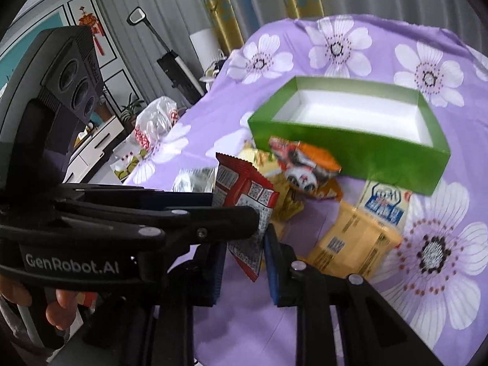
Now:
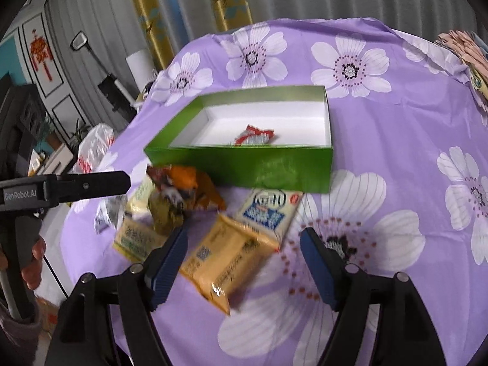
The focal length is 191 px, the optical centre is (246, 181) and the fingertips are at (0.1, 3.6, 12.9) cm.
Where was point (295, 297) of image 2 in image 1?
[407, 293]
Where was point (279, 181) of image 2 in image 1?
[391, 176]
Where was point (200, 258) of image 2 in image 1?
[332, 249]
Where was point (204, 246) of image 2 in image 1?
[335, 236]
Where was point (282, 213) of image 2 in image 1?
[401, 209]
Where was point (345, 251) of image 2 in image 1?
[443, 252]
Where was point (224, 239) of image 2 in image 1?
[357, 231]
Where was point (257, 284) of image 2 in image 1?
[380, 278]
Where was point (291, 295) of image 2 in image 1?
[405, 291]
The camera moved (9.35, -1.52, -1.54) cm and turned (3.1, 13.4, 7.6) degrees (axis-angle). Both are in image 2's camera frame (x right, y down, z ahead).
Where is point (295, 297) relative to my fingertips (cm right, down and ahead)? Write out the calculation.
In image 1: (407, 293)
Lens distortion: too large to triangulate
Depth ≈ 15.2 cm
Right of the camera ≈ 4.7 cm
Down from the camera ≈ 11.1 cm
Offset = (right, down, depth) - fingertips = (4.7, 11.1, 15.2) - (0.1, 3.6, 12.9) = (4.6, 7.5, 2.3) cm
Between the fingers? no
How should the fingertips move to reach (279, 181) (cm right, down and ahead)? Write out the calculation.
In image 1: (391, 176)
Lens distortion: too large to triangulate
Depth ≈ 22.7 cm
Right of the camera = (x - centre x) * depth / focal length = (279 - 246) * 22.7 / 191 = 3.9 cm
Down from the camera = (y - centre y) * depth / focal length = (181 - 181) * 22.7 / 191 = 0.0 cm
Offset = (right, down, depth) - fingertips = (3.9, 0.0, 22.7) - (0.1, 3.6, 12.9) = (3.8, -3.6, 9.8) cm
Between the fingers? no
